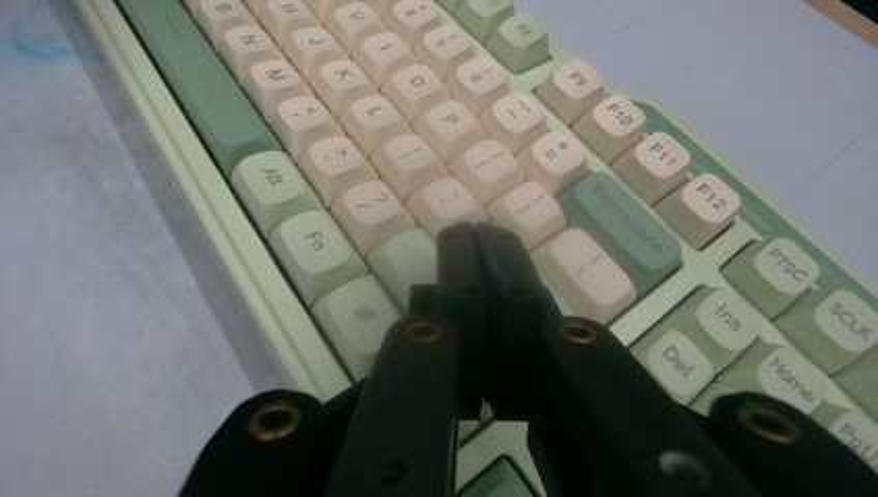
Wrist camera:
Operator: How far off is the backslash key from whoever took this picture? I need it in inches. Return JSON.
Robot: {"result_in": 4.7}
